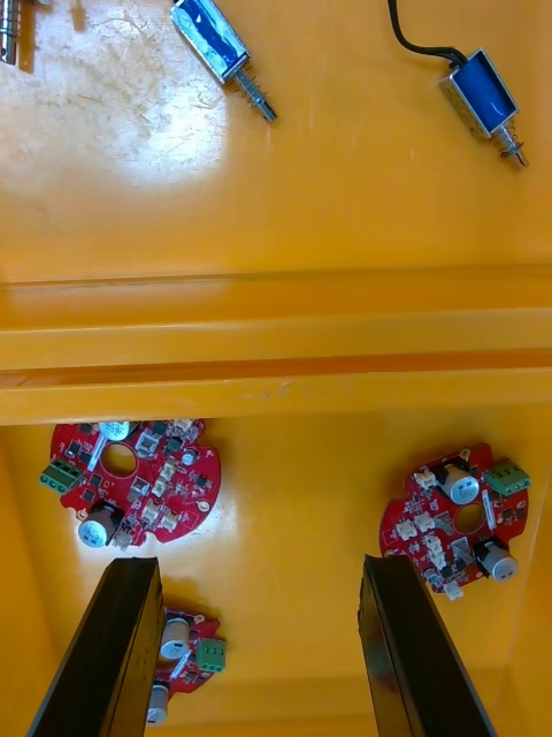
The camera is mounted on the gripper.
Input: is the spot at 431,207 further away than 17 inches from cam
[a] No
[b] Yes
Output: [a] No
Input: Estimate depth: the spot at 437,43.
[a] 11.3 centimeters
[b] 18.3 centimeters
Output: [b] 18.3 centimeters
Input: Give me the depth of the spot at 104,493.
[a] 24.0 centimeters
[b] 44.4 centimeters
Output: [a] 24.0 centimeters
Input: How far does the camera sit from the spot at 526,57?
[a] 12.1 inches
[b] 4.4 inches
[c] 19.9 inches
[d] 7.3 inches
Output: [d] 7.3 inches
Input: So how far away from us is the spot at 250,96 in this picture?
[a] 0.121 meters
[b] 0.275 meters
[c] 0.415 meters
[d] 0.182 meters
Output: [d] 0.182 meters
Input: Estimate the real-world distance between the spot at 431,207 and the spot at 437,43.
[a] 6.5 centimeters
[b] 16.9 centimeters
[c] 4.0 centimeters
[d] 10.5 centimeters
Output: [a] 6.5 centimeters
